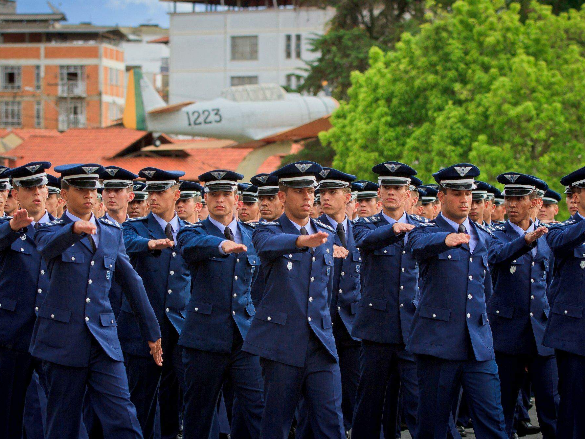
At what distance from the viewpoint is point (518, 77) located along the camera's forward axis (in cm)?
4641

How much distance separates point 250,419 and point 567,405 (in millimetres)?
2754

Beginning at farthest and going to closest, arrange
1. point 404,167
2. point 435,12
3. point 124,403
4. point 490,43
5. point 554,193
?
point 435,12 → point 490,43 → point 554,193 → point 404,167 → point 124,403

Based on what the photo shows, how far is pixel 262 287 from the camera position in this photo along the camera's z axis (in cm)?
1815

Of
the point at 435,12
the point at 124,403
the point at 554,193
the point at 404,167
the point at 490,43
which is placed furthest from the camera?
the point at 435,12

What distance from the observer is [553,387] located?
55.8ft

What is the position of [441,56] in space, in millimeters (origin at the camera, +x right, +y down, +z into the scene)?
(4251, -4658, 51053)

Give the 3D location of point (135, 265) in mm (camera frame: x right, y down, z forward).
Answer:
(-1492, 436, 17008)

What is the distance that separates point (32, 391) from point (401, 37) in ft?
130

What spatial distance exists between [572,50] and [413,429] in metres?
33.5

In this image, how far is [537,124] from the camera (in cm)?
4681

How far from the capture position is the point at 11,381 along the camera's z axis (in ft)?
49.1

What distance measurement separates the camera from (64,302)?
519 inches

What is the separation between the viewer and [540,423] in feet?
55.0

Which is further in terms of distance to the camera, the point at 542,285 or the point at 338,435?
the point at 542,285

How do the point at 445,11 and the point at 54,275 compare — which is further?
the point at 445,11

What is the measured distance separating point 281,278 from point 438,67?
37718 mm

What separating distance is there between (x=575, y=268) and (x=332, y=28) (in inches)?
2265

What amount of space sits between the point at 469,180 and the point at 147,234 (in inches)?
156

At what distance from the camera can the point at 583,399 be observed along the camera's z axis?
15005 millimetres

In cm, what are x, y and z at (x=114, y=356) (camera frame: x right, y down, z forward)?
(-131, 100, 1314)

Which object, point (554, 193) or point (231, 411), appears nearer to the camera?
point (231, 411)

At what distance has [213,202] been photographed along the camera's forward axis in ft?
50.9
